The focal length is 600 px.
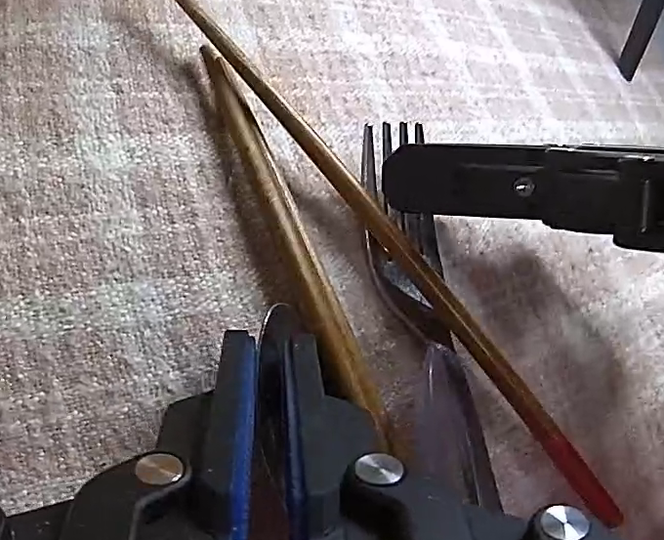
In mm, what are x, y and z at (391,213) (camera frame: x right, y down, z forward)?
(17, -16, 172)

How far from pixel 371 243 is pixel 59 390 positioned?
0.302 ft

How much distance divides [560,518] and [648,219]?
2.55 inches

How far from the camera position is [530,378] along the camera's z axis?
0.596 ft

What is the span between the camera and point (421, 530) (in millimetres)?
69

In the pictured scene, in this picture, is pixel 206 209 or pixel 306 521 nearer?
pixel 306 521

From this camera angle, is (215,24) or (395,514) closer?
(395,514)

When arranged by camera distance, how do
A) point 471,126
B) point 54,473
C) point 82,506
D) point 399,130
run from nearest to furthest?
point 82,506 < point 54,473 < point 399,130 < point 471,126

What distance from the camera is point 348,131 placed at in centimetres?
18.3

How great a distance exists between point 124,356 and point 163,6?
10.8 cm

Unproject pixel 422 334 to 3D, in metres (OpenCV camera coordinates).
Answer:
(0.025, 0.018, 0.165)

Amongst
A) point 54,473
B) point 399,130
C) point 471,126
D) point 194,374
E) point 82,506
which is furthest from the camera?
point 471,126

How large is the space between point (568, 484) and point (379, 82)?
148mm

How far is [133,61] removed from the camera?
153mm

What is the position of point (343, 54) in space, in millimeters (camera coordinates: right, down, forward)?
(5, -73, 196)

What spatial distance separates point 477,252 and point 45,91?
137 mm

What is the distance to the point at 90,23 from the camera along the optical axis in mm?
150

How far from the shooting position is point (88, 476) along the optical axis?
4.32 inches

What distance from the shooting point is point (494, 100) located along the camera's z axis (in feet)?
0.760

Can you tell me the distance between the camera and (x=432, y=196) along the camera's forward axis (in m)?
0.157

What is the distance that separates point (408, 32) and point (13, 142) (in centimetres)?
15.6

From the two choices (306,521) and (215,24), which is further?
(215,24)

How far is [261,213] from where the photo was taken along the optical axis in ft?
0.507
